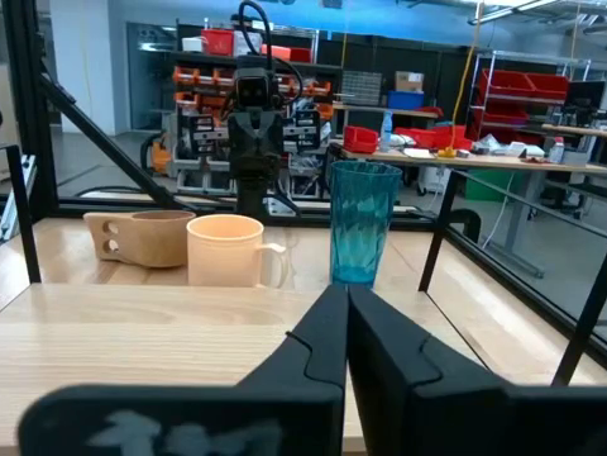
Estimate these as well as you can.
Suppose a light puff of air blows the pale handle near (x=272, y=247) slightly toward the camera's right. Do the pale handle and the teal tumbler end up closer together or further apart? Closer together.
Suppose this photo were printed on window glass so it reads correctly from indoors. Seen from outdoors, is the pale handle to the right or left of the teal tumbler? Right.
